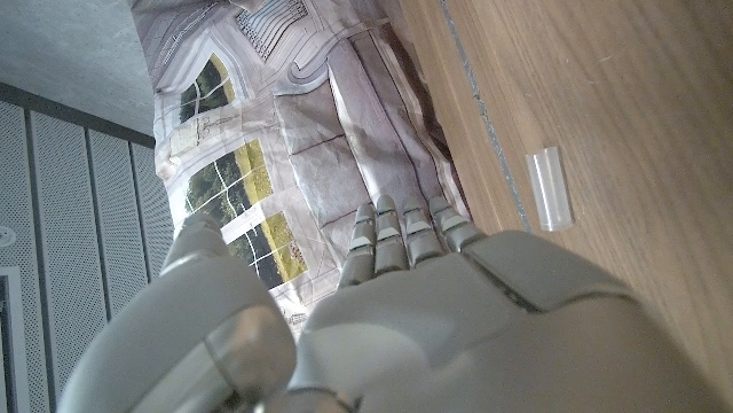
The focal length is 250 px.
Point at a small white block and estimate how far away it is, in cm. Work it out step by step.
Position in the image: (549, 189)
Edges: (541, 150), (558, 229)
Size in pixels = sqrt((558 - 541)^2 + (229 - 150)^2) = 81 px
Real size ≈ 6.4 cm
Depth = focal length * real size / size in pixels = 250 * 6.4 / 81 = 19.8 cm
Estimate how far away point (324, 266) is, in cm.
61.9
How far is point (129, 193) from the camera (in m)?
1.331
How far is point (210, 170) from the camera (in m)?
0.654
